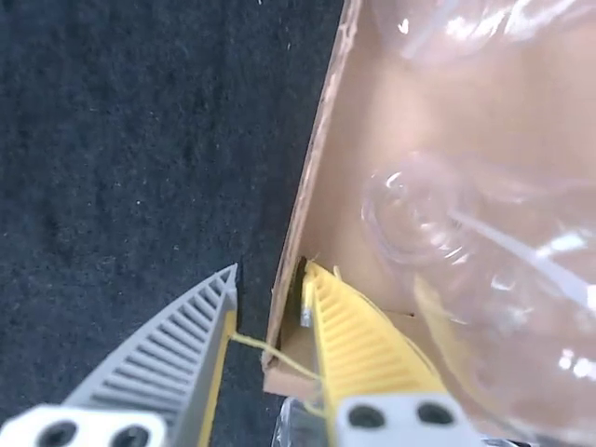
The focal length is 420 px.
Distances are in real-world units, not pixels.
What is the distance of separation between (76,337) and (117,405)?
8.4 cm

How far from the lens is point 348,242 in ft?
0.461

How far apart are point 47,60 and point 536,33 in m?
0.149

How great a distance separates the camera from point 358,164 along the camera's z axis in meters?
0.135

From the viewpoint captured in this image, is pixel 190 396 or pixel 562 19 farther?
pixel 562 19

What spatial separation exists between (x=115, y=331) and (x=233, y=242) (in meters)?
0.054

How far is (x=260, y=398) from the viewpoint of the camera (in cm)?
15.9

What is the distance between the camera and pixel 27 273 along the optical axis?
0.145 metres

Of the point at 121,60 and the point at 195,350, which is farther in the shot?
the point at 121,60

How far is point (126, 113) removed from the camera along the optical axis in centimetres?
13.3

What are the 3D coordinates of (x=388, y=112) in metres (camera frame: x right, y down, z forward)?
(0.032, -0.033, 0.132)

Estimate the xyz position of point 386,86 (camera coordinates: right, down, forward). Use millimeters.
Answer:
(31, -41, 132)

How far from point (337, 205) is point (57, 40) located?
10.0 cm

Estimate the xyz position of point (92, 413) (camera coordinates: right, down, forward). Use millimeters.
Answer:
(-34, 34, 74)

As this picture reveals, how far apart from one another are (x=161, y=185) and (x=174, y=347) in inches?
2.38

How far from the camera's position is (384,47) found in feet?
0.426

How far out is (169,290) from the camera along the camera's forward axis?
0.147 m

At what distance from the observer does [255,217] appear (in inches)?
5.56

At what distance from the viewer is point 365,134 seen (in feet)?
0.437

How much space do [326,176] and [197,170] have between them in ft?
0.136

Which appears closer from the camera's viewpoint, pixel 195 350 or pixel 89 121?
pixel 195 350
